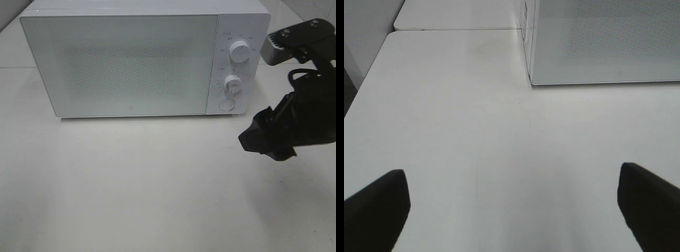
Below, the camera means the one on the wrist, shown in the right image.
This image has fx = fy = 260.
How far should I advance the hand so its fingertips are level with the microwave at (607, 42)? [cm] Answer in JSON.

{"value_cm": 38.2}

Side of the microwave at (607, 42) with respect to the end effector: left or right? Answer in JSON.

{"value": "right"}

